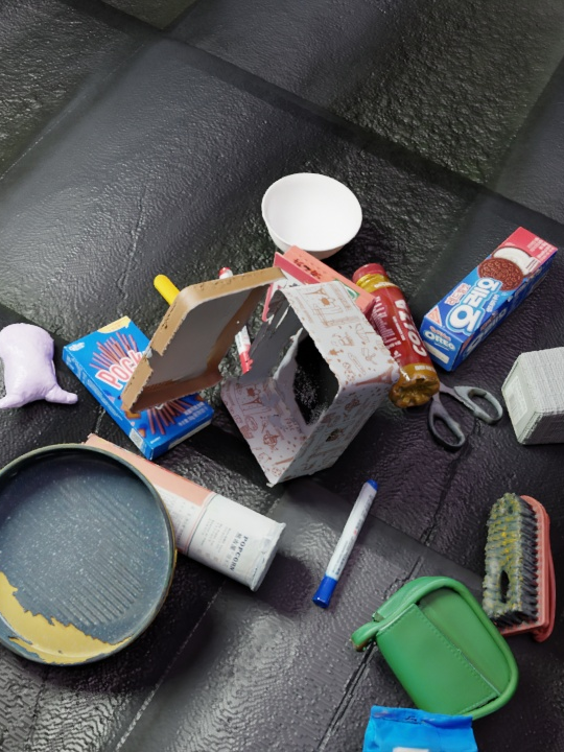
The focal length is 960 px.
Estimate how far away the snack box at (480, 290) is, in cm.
111.7
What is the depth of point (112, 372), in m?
1.01
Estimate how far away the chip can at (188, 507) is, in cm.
93.4
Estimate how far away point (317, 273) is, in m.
1.03
